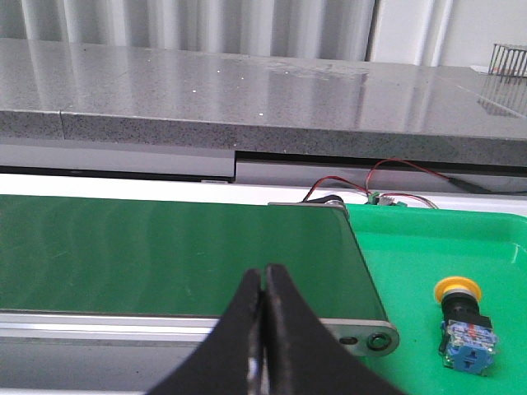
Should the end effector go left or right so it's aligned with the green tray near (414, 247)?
Right

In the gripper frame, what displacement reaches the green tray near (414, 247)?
Right 170 millimeters / down 155 millimeters / forward 314 millimeters

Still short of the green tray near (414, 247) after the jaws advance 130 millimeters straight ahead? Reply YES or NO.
YES

